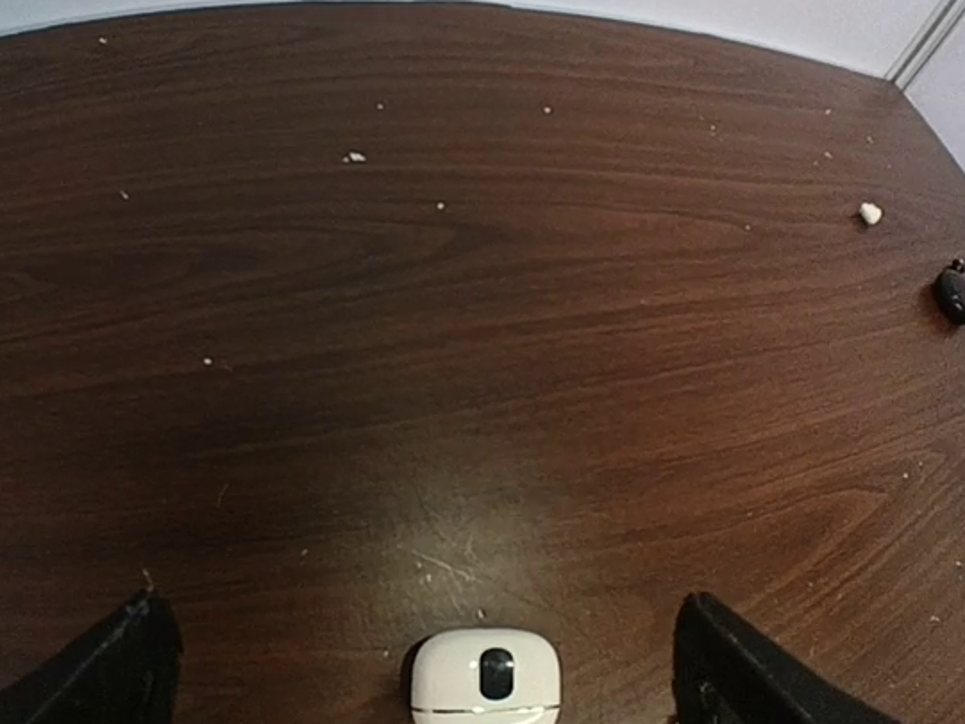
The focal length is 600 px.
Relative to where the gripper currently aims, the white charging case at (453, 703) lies 1.0 centimeters to the right and 10.1 centimeters down.
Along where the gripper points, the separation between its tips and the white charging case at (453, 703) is 4.4 centimeters.
